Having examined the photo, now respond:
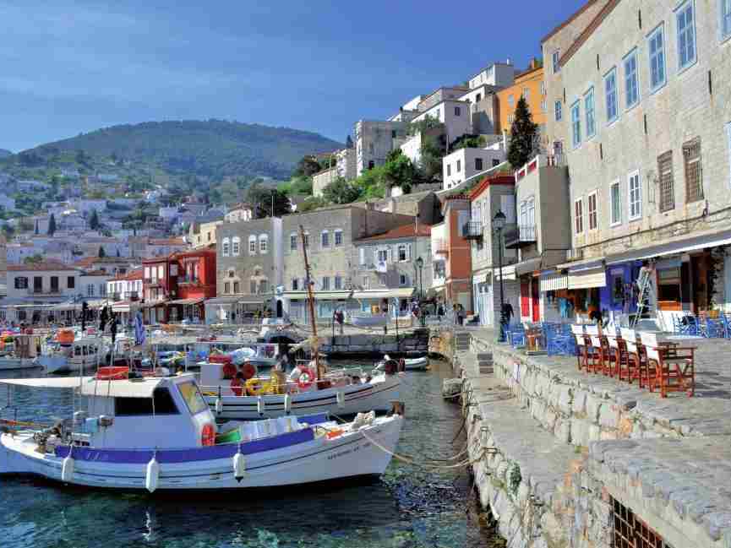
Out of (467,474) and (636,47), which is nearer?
(467,474)

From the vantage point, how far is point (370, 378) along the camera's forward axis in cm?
2505

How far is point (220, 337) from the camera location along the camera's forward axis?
5041cm

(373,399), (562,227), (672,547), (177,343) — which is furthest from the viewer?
(177,343)

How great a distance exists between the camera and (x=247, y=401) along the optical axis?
22.5m

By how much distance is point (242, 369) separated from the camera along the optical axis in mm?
25505

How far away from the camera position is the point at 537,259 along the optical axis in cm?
2923

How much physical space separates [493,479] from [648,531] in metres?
6.15

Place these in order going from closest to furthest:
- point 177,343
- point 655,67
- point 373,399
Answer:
point 655,67, point 373,399, point 177,343

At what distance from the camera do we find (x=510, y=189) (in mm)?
35795

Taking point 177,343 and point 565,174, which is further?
point 177,343

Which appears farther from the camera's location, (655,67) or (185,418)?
(655,67)

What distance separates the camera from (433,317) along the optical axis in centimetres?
5191

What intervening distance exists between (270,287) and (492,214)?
3316 cm

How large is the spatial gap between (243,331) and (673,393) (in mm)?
45145

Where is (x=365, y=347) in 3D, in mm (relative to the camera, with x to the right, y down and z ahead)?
(-2, 4996, 45376)

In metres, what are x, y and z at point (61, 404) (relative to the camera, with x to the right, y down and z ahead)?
(-13.03, 5.61, 28.54)

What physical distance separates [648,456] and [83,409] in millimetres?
16742

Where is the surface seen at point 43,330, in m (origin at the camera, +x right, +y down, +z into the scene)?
(-31.04, 5.46, 64.20)

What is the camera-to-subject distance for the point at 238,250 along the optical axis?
68114mm

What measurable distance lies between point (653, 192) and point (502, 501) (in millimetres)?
13360

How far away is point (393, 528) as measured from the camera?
1265 centimetres

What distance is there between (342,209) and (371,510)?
154ft
